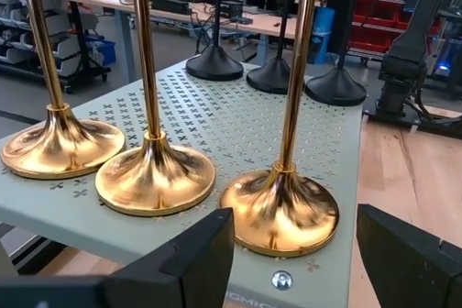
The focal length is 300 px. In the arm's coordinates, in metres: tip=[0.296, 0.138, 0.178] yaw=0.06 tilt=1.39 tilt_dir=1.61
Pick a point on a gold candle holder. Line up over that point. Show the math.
Gold candle holder: pixel (60, 149)
Going straight down, the gripper lands at: (287, 285)
Gap right in the image ~ -0.132 m
Gap up in the image ~ 0.067 m
Image right, in the arm's axes = (cos(yaw), sin(yaw)) = (cos(0.06), sin(0.06)) = (0.998, 0.060)
Image up, in the arm's axes = (-sin(yaw), cos(yaw)) = (-0.060, 0.998)
Move = gap right * image right + gap up * image up = -0.132 * (0.998, 0.060) + 0.067 * (-0.060, 0.998) = (-0.136, 0.059) m
Target = tip + move = (0.296, 0.138) + (-0.136, 0.059) = (0.160, 0.197) m
Distance to move = sqrt((-0.136)**2 + 0.059**2) = 0.148 m
Lined up before the move (within 0.02 m)? 0.148 >= 0.02, so no
